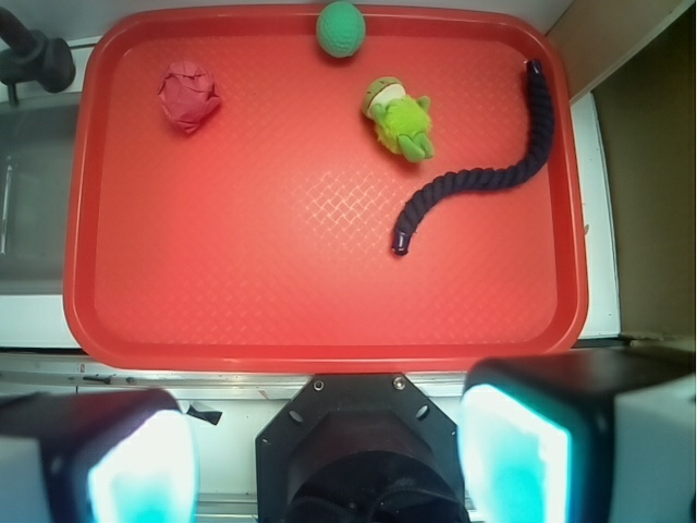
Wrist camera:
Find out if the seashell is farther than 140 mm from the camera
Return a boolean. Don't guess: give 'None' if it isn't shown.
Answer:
None
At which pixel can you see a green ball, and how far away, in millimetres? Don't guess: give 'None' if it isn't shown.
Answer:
<340, 26>, 282 mm
